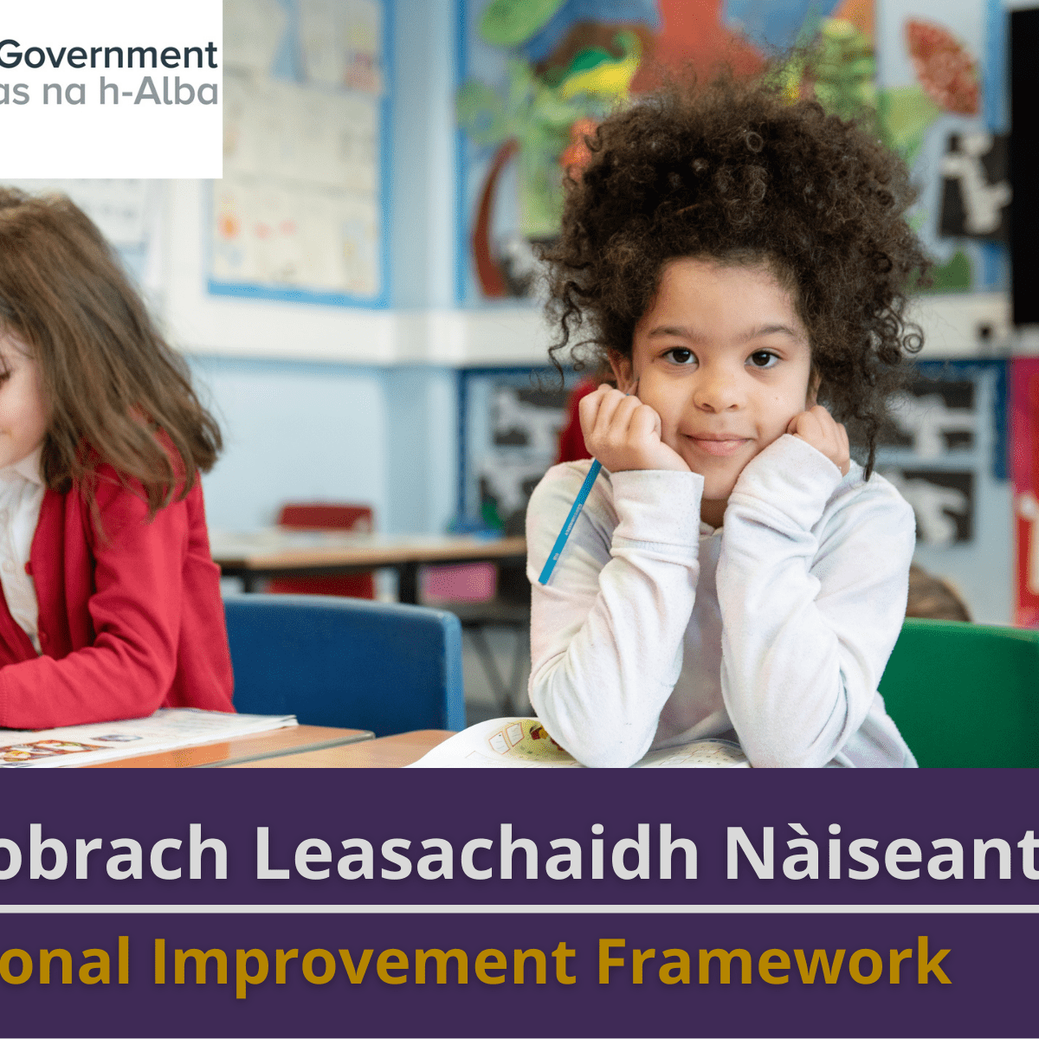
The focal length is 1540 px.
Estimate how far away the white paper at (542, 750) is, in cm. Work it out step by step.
Edge pixels: (407, 765), (750, 763)
Real size ≈ 22.1 cm
Apparent size = √((750 - 407)² + (765 - 763)²) = 343 px
Depth = focal length × real size / apparent size = 1540 × 22.1 / 343 = 99.2 cm
